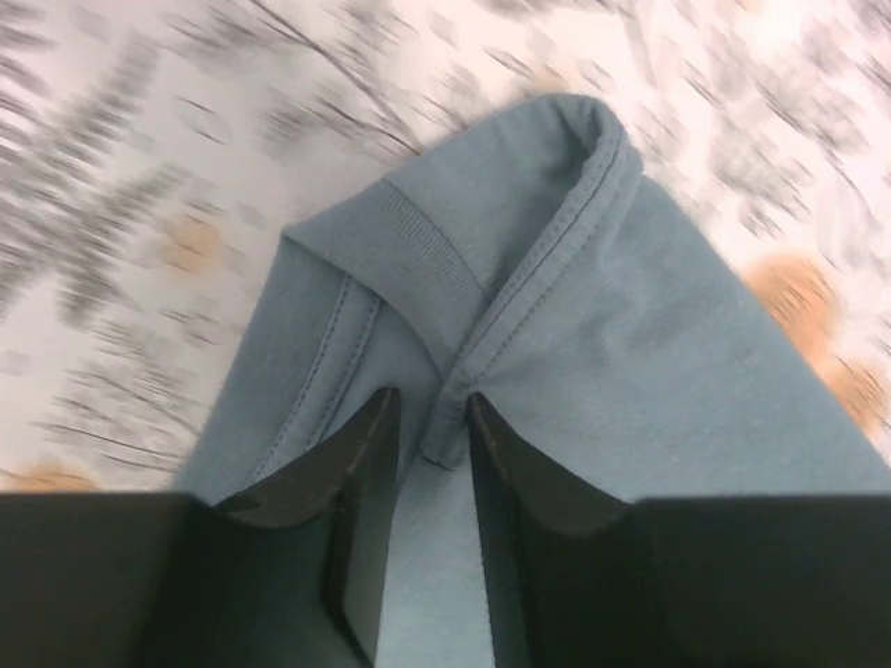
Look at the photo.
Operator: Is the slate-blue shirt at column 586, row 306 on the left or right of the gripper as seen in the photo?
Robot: It's right for the slate-blue shirt at column 586, row 306.
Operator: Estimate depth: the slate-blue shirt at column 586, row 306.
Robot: Approximately 14.9 cm.
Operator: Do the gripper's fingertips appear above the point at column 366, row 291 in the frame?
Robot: No.
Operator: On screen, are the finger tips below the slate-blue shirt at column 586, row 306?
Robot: Yes.
